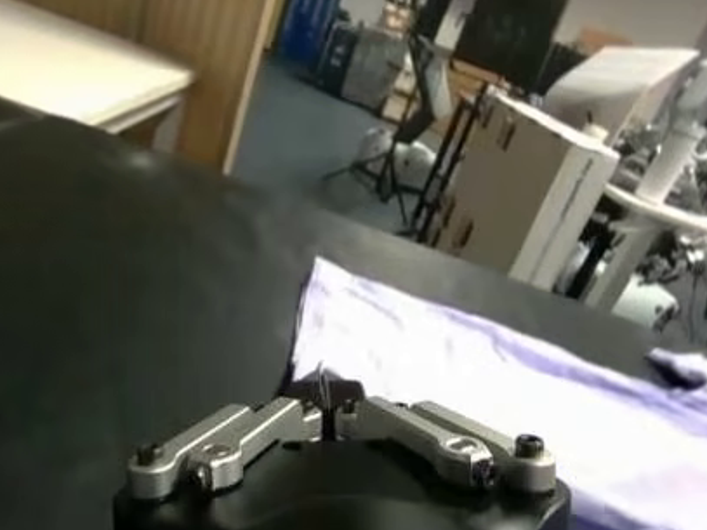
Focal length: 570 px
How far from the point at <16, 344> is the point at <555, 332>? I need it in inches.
17.2 inches

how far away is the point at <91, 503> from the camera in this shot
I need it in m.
0.216 metres.

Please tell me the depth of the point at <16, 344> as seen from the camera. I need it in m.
Somewhere near 0.273 metres.

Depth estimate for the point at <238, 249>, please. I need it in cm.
Somewhere near 45.4 centimetres.

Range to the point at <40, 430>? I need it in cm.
It's 23.5 centimetres away.

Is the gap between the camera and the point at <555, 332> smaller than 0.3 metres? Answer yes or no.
No.

